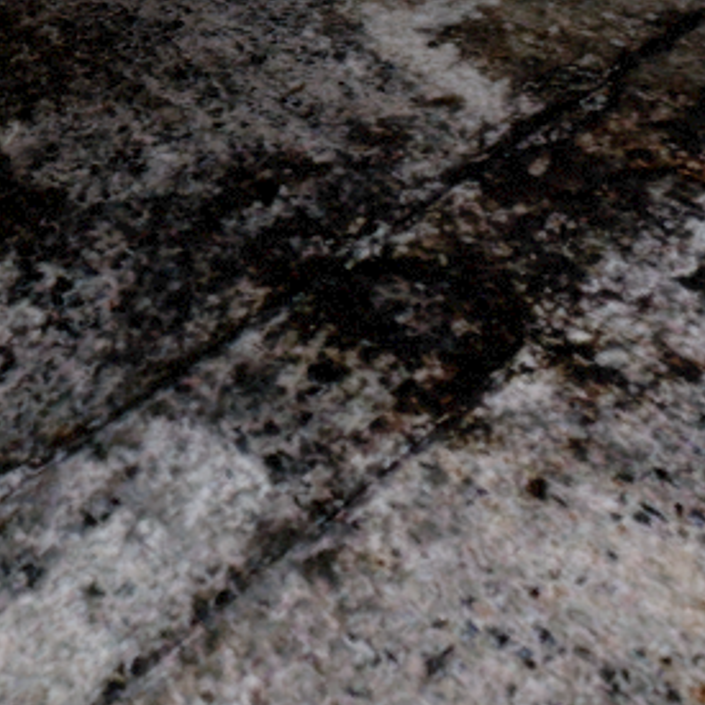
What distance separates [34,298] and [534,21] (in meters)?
2.91

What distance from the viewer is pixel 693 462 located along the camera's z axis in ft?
8.65

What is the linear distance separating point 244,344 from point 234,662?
114 cm

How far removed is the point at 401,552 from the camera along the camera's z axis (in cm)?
234

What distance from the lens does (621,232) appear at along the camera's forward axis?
11.0 ft

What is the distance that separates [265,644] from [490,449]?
0.94m

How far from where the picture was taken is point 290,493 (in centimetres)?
244

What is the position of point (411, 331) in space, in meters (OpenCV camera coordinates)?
(0.18, -0.06, 2.94)

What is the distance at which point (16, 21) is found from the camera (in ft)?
14.2

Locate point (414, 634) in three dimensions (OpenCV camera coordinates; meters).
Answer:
(0.15, 0.75, 2.18)

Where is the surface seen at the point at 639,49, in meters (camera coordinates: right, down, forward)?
(1.29, -1.39, 4.28)

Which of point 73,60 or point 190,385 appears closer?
point 190,385

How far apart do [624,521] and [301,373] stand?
1.07m

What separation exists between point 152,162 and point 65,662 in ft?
7.32

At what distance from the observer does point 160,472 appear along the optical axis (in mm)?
2454

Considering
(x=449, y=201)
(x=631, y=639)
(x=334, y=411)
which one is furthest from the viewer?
(x=449, y=201)

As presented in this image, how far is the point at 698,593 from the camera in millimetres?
2336

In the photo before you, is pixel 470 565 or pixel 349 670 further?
pixel 470 565

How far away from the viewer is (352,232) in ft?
10.8

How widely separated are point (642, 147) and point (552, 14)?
1153 millimetres

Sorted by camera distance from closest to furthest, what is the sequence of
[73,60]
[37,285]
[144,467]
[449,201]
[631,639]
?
1. [631,639]
2. [144,467]
3. [37,285]
4. [449,201]
5. [73,60]

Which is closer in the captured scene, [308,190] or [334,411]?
[334,411]

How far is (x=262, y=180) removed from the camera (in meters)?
3.48
